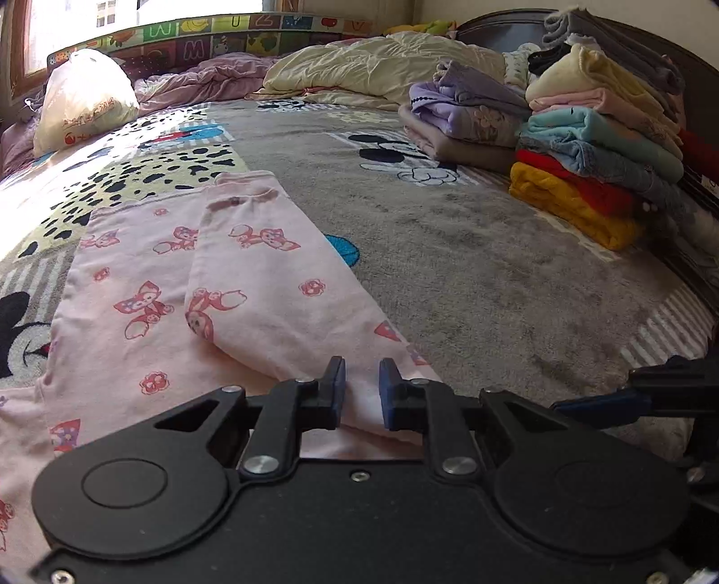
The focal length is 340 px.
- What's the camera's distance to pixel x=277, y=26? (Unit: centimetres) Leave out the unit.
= 122.2
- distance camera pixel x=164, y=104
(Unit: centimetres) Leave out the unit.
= 92.7
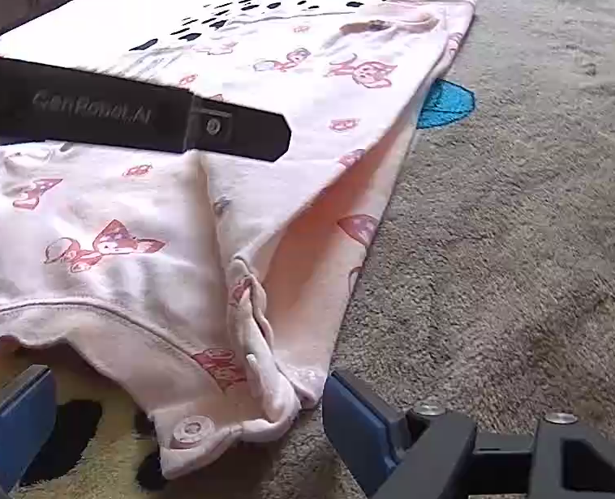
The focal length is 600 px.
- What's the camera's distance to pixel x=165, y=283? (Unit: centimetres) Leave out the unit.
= 21.2
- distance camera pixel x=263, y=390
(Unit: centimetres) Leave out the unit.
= 16.2
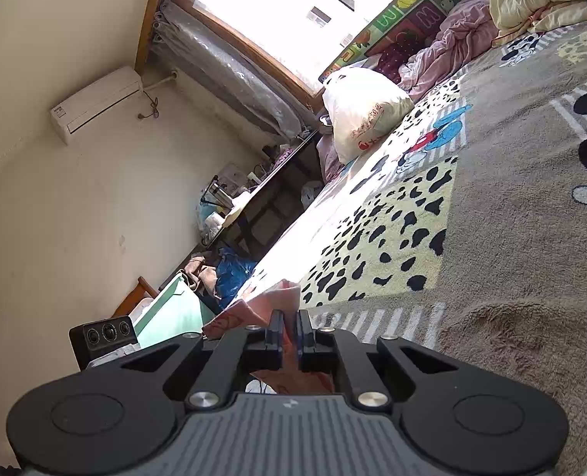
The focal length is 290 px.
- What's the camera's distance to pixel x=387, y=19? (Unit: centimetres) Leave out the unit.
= 107.8
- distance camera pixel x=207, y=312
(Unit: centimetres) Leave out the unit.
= 135.9
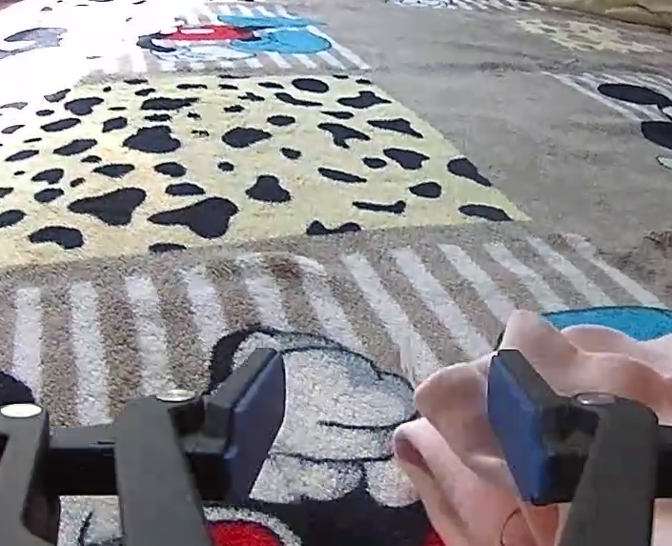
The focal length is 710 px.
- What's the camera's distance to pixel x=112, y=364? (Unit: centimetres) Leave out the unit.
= 24.3
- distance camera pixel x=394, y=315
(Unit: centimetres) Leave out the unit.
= 27.8
